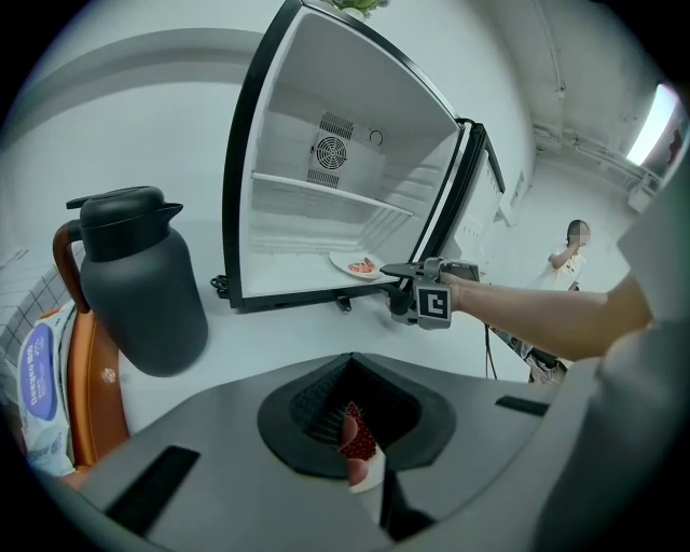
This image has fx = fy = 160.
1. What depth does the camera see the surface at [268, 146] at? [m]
0.282 m
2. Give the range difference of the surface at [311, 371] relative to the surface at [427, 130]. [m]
-0.221 m
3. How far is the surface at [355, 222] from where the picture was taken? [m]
0.518 m
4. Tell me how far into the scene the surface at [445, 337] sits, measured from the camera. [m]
0.366 m
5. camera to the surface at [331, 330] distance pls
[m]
0.303 m
